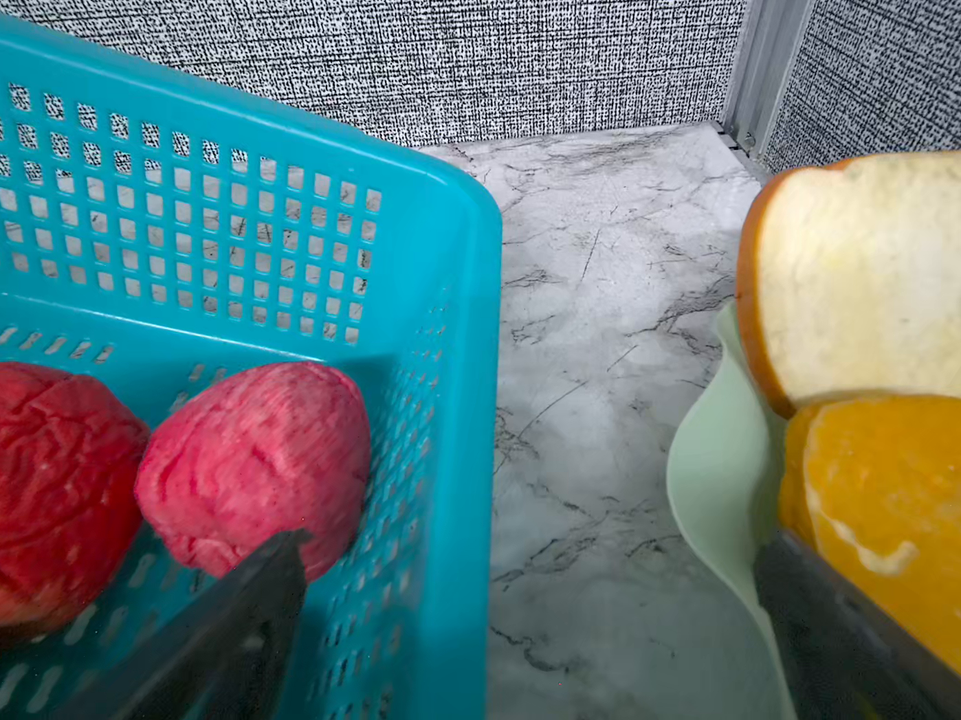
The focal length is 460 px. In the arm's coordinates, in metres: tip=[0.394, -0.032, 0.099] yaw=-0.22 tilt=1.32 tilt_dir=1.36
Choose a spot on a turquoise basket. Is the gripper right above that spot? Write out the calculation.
Turquoise basket: at (172, 200)
Going straight down, the gripper lands at: (541, 675)
Error right in the image ≈ -0.139 m
Error up in the image ≈ 0.119 m
Image right, in the arm's axes = (cos(yaw), sin(yaw)) = (cos(-0.22), sin(-0.22)) = (0.976, -0.218)
Image up, in the arm's axes = (-sin(yaw), cos(yaw)) = (0.218, 0.976)
Move = error right * image right + error up * image up = -0.139 * (0.976, -0.218) + 0.119 * (0.218, 0.976) = (-0.110, 0.146) m
Goal = tip + move = (0.394, -0.032) + (-0.110, 0.146) = (0.284, 0.114) m
Length of the move = sqrt((-0.110)^2 + 0.146^2) = 0.183 m
Lined up (within 0.02 m)? 0.183 >= 0.02, so no
